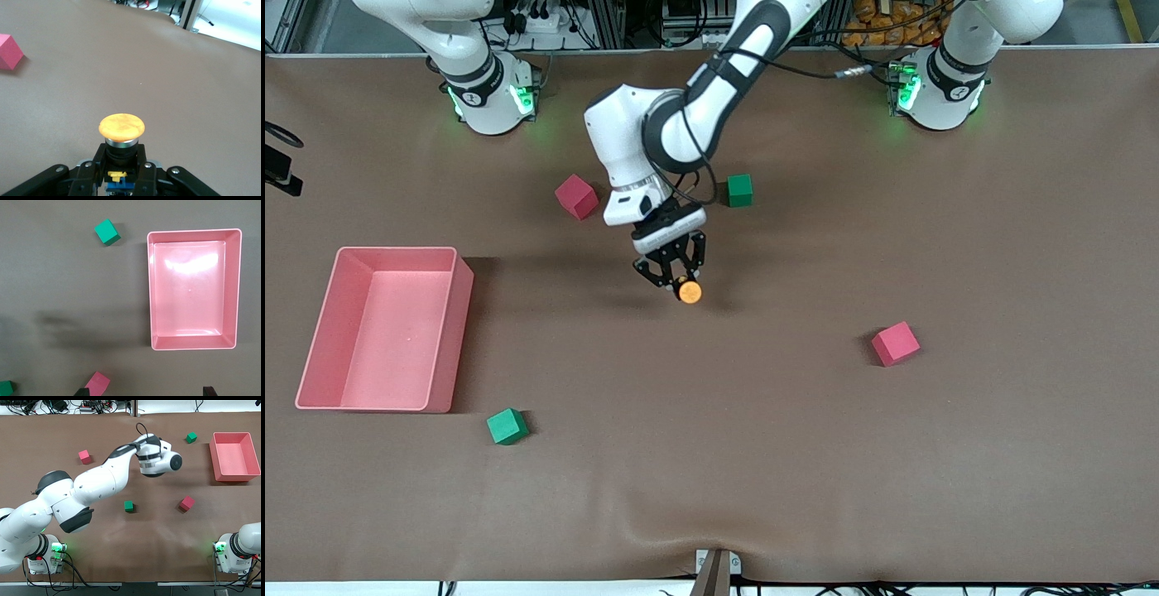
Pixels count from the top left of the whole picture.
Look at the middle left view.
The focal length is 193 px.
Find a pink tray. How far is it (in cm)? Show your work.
Position in the image: (232, 289)
Edge pixels: (193, 230), (198, 348)
Apparent size = sqrt((198 - 193)^2 + (348 - 230)^2) = 118 px
Real size ≈ 32.5 cm
Depth = focal length * real size / apparent size = 193 * 32.5 / 118 = 53.2 cm
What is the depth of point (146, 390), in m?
0.694
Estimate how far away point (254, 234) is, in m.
0.565
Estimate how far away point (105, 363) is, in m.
0.675
